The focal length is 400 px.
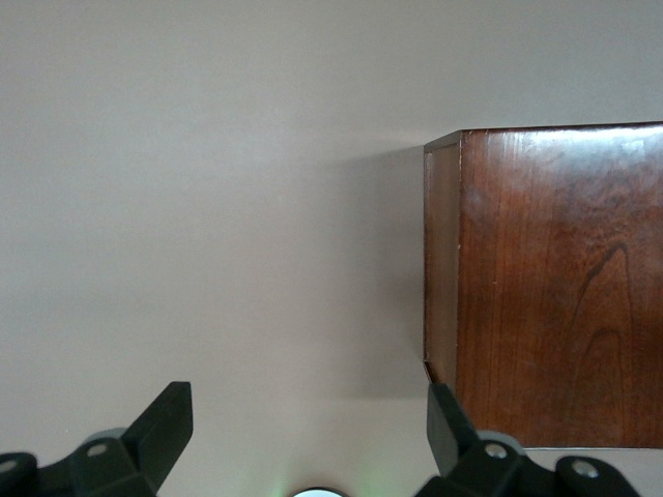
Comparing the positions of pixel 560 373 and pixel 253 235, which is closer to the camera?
pixel 560 373

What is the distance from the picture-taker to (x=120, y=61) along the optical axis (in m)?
0.588

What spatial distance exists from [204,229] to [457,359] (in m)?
0.420

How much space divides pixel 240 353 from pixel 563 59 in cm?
65.5

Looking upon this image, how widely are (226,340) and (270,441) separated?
0.199 meters

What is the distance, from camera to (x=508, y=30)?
552 millimetres

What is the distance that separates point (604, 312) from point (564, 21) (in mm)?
406

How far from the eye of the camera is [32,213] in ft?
2.098

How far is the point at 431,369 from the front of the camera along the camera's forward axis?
0.584 m

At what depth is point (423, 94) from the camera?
22.60 inches

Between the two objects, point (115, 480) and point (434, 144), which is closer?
point (115, 480)

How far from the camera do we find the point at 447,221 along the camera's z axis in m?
0.448

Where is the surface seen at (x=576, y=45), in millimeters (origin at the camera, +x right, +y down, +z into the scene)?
(335, -288, 551)

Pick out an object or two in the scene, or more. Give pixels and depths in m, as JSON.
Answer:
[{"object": "box", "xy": [549, 281], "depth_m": 0.402}]

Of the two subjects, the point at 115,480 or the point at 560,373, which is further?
the point at 560,373

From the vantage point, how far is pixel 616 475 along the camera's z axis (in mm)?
93

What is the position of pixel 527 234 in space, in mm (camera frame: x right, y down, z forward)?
(191, -18, 395)

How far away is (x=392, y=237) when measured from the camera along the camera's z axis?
0.616 m
